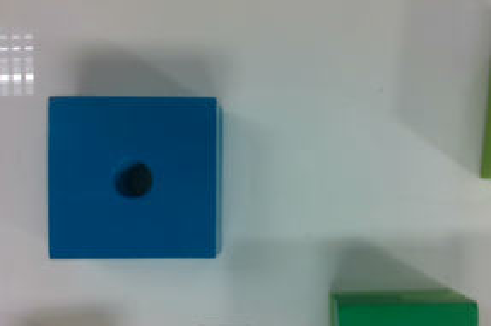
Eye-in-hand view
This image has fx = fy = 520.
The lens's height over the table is 251 millimetres.
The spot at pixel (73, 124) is 29 millimetres above the table.
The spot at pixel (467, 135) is 0 millimetres above the table.
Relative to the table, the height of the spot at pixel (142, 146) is 29 millimetres.
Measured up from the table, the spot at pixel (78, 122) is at 29 millimetres.
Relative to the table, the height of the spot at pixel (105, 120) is 29 millimetres.
